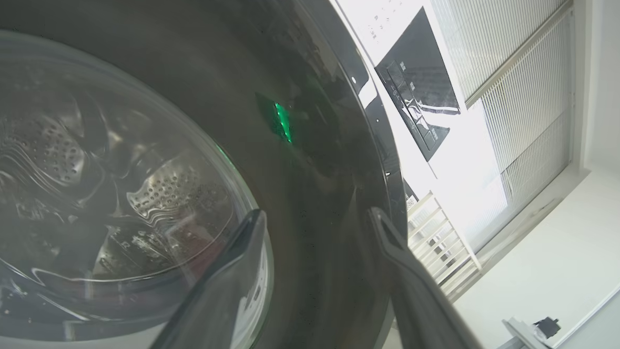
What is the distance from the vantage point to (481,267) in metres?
2.656

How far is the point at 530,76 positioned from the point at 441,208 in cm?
123.6

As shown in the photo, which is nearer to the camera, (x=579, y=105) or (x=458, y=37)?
(x=458, y=37)

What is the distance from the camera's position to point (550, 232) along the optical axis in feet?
8.079

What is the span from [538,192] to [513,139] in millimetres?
1091

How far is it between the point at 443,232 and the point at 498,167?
0.809 metres

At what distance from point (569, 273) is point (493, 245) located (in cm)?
68.3

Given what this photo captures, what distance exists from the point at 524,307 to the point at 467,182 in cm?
135.1

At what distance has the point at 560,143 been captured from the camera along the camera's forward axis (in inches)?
97.82

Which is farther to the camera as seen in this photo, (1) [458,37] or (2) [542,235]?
(2) [542,235]

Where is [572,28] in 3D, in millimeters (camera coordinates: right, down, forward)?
(1964, -1103, 1841)

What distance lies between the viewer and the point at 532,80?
1.962 metres

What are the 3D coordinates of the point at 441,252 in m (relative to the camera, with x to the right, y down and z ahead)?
(1.282, 0.757, 2.393)

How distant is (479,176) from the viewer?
2253 mm

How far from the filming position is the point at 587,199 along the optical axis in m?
2.417

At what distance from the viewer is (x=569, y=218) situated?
2.432m

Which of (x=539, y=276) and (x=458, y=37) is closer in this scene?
(x=458, y=37)

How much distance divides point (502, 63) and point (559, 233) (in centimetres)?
190.3

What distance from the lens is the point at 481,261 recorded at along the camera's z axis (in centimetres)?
273.0

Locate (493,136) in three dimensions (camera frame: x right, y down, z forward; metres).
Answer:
(1.520, -0.313, 2.092)

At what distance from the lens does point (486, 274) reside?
2.608 meters
